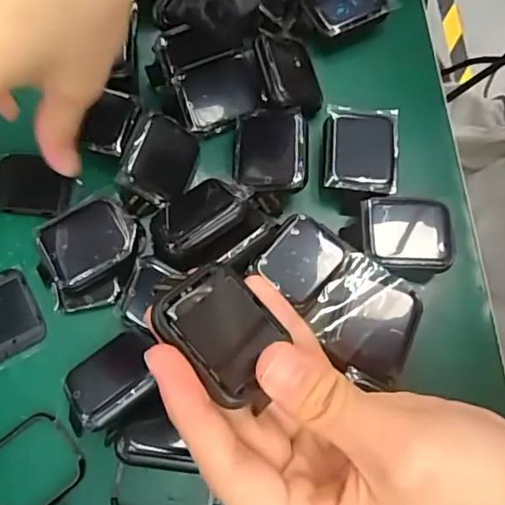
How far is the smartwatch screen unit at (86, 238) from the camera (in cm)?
25.3
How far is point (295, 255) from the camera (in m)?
0.247
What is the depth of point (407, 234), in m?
0.252
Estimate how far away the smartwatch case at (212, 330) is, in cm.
17.6
